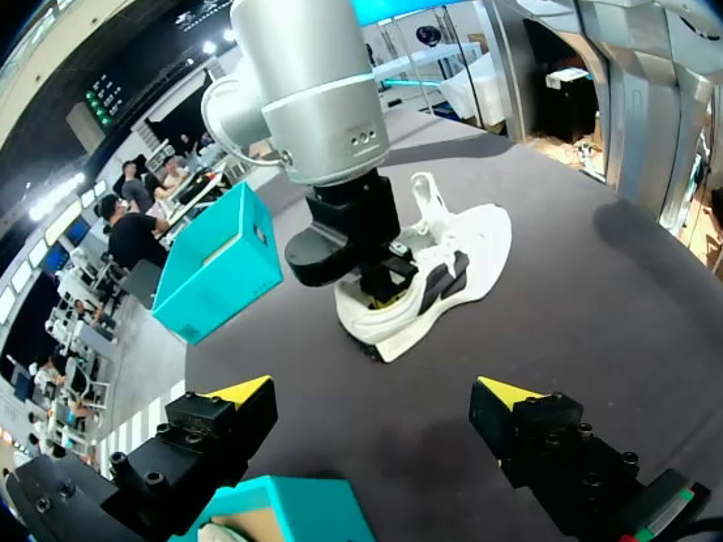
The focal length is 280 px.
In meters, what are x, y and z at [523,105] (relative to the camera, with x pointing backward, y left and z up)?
(-1.485, -1.160, 1.222)

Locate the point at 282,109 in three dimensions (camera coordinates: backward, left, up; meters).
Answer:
(-0.168, 0.058, 0.116)

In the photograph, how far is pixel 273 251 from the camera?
62.4 cm

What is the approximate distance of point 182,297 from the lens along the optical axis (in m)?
0.489

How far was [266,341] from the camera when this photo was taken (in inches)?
18.88

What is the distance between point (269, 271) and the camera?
54.7 cm

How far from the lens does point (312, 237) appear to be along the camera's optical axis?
10.66 inches

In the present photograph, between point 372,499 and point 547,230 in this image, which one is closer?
point 372,499

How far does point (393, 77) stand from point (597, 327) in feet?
18.758

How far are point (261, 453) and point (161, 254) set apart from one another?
6.074 feet

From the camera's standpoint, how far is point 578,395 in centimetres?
21.8

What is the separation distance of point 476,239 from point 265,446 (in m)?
0.434

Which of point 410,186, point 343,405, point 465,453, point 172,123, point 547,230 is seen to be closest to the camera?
point 465,453

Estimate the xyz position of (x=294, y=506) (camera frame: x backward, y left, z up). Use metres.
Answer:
(-0.168, 0.061, -0.201)

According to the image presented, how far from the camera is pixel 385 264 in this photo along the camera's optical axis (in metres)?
0.276

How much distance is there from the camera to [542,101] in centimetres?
148.2

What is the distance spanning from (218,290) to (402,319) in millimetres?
402

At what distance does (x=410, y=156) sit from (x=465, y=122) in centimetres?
184.1

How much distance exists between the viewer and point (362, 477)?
0.268m

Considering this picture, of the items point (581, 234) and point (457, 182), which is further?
point (457, 182)

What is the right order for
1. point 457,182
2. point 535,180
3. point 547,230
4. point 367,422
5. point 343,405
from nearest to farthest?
point 367,422 → point 343,405 → point 547,230 → point 535,180 → point 457,182

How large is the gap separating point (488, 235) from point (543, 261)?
0.327 ft
